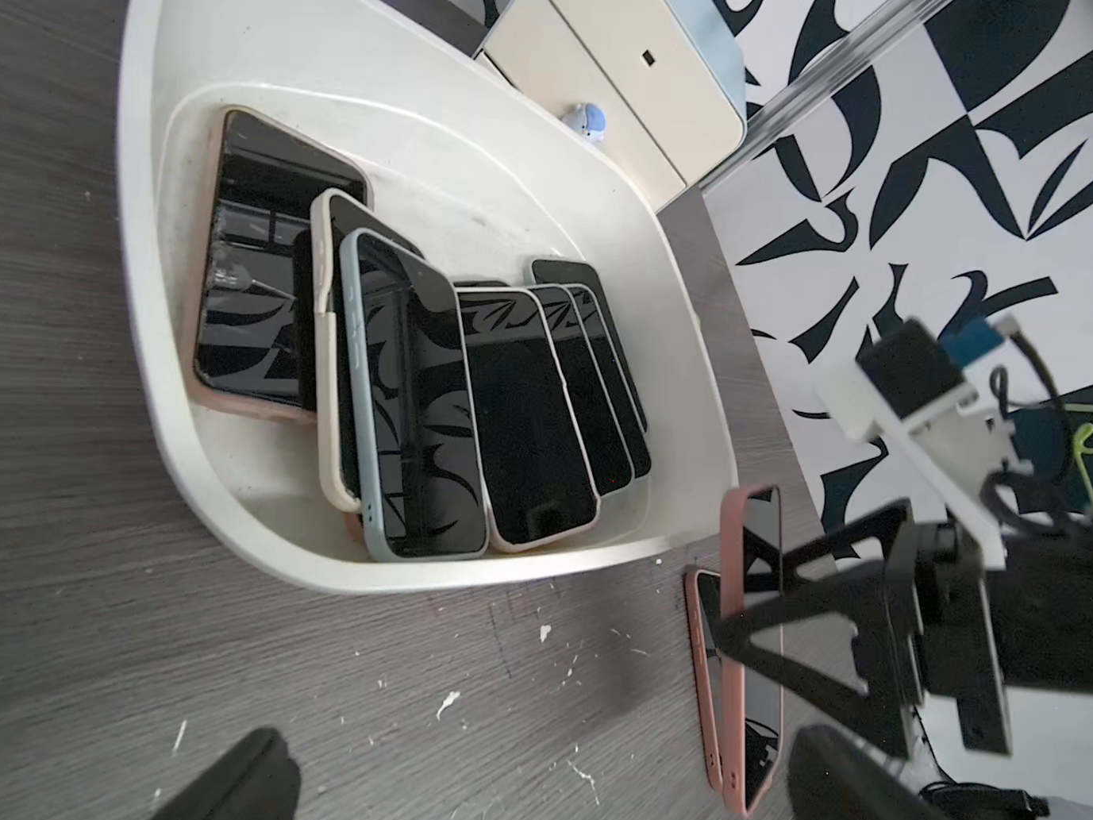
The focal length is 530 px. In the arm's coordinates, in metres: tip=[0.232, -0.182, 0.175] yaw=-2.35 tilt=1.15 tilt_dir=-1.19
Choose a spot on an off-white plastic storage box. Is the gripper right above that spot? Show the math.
Off-white plastic storage box: pixel (494, 186)
Where the gripper would land: (251, 774)
Error right in the picture ~ 0.077 m
Error up in the picture ~ 0.365 m
Picture right, in the arm's axes = (cos(yaw), sin(yaw)) = (cos(-2.35), sin(-2.35)) = (-0.703, -0.711)
Picture up, in the arm's axes = (-sin(yaw), cos(yaw)) = (0.711, -0.703)
Move = error right * picture right + error up * picture up = 0.077 * (-0.703, -0.711) + 0.365 * (0.711, -0.703) = (0.205, -0.311) m
Goal = tip + move = (0.232, -0.182) + (0.205, -0.311) = (0.437, -0.493) m
Distance to move = sqrt(0.205**2 + (-0.311)**2) = 0.372 m
Lined up (within 0.02 m)? 0.372 >= 0.02, so no
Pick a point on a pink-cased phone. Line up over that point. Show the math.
Pink-cased phone: pixel (733, 603)
Where the gripper would land: (251, 774)
Error right in the picture ~ 0.161 m
Error up in the picture ~ 0.065 m
Picture right, in the arm's axes = (cos(yaw), sin(yaw)) = (cos(-2.35), sin(-2.35)) = (-0.703, -0.711)
Picture up, in the arm's axes = (-sin(yaw), cos(yaw)) = (0.711, -0.703)
Move = error right * picture right + error up * picture up = 0.161 * (-0.703, -0.711) + 0.065 * (0.711, -0.703) = (-0.067, -0.160) m
Goal = tip + move = (0.232, -0.182) + (-0.067, -0.160) = (0.165, -0.342) m
Distance to move = sqrt((-0.067)**2 + (-0.160)**2) = 0.173 m
Already lined up (within 0.02 m)? 0.173 >= 0.02, so no
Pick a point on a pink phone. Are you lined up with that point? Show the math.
Pink phone: pixel (748, 547)
Where the gripper would land: (251, 774)
Error right in the picture ~ 0.163 m
Error up in the picture ~ 0.088 m
Picture right, in the arm's axes = (cos(yaw), sin(yaw)) = (cos(-2.35), sin(-2.35)) = (-0.703, -0.711)
Picture up, in the arm's axes = (-sin(yaw), cos(yaw)) = (0.711, -0.703)
Move = error right * picture right + error up * picture up = 0.163 * (-0.703, -0.711) + 0.088 * (0.711, -0.703) = (-0.052, -0.178) m
Goal = tip + move = (0.232, -0.182) + (-0.052, -0.178) = (0.180, -0.360) m
Distance to move = sqrt((-0.052)**2 + (-0.178)**2) = 0.185 m
Lined up (within 0.02 m)? 0.185 >= 0.02, so no
